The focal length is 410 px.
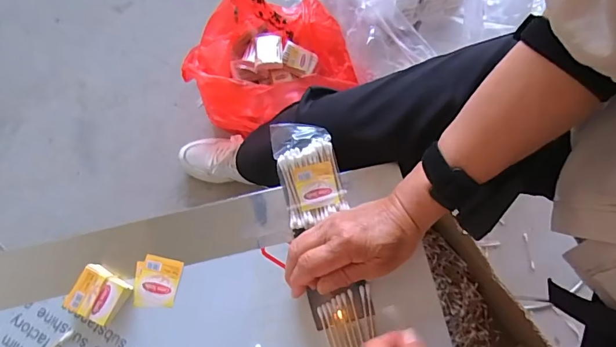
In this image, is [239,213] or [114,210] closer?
[239,213]

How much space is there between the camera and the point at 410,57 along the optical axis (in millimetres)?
741

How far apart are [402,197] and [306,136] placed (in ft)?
0.377

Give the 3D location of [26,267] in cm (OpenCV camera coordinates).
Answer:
(-28.1, 9.4, 41.0)

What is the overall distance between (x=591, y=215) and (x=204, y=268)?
0.346 metres

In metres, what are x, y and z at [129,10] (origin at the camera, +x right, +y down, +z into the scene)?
(-0.435, -0.397, 0.995)

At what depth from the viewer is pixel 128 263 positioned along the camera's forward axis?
42.0cm

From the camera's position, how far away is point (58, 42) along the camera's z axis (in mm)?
960

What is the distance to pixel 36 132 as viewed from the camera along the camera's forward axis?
934 mm

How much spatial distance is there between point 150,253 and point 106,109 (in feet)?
2.048

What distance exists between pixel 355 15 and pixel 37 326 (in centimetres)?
69.4

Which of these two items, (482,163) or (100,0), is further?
(100,0)

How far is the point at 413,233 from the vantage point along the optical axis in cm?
36.6

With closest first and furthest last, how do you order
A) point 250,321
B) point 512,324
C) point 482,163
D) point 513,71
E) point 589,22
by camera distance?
point 589,22 < point 513,71 < point 482,163 < point 250,321 < point 512,324

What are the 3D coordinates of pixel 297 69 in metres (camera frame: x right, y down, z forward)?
(-0.021, -0.213, 0.836)

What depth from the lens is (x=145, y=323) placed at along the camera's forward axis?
0.400 metres

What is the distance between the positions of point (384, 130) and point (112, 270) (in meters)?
0.312

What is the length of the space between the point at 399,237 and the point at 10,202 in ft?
2.988

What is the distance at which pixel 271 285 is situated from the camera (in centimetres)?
40.7

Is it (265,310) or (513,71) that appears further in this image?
(265,310)

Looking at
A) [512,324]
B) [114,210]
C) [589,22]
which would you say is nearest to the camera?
[589,22]

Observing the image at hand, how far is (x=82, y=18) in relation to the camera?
38.65 inches

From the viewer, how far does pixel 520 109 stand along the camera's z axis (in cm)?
30.7
